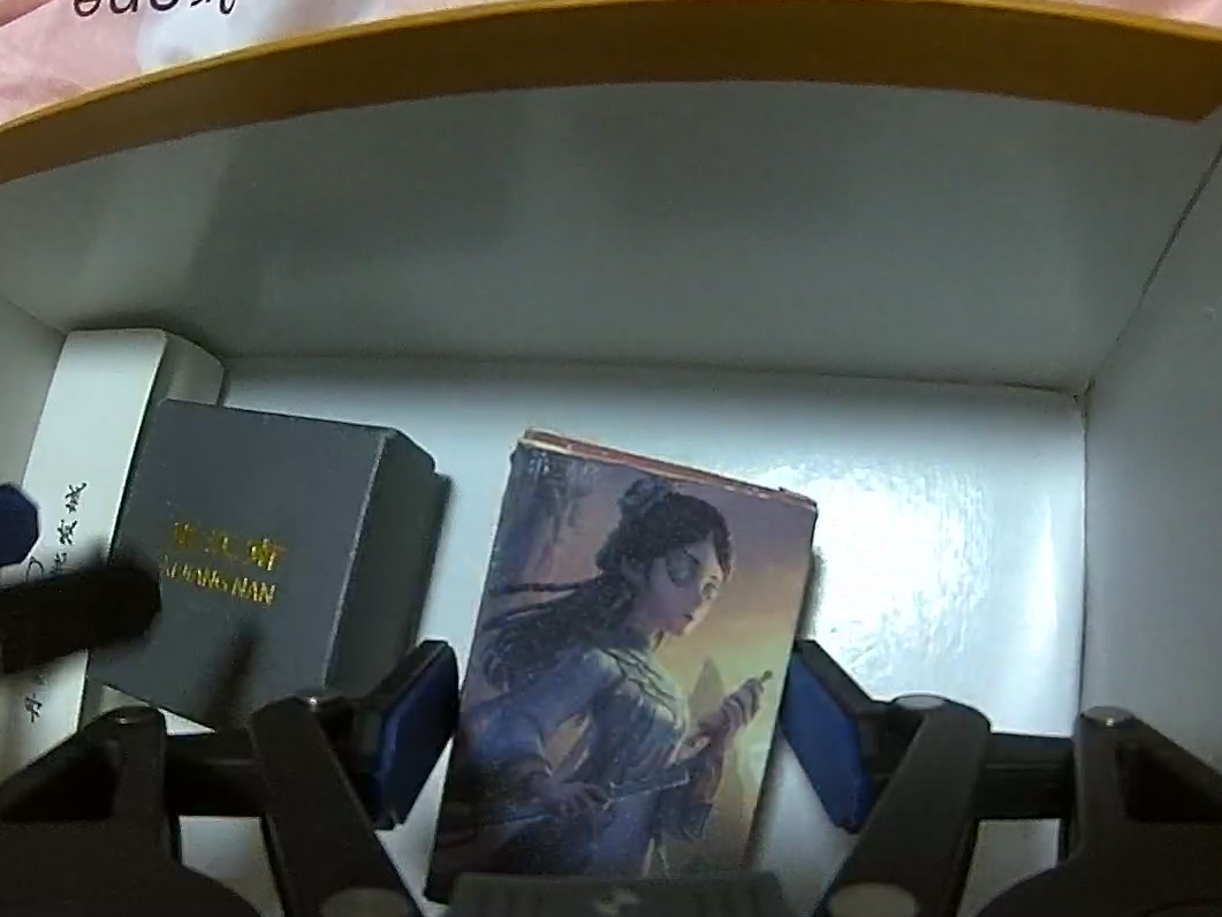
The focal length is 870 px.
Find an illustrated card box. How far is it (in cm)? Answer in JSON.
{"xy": [646, 586], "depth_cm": 13.1}
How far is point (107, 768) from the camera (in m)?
0.073
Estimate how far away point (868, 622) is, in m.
0.178
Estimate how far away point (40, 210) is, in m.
0.158
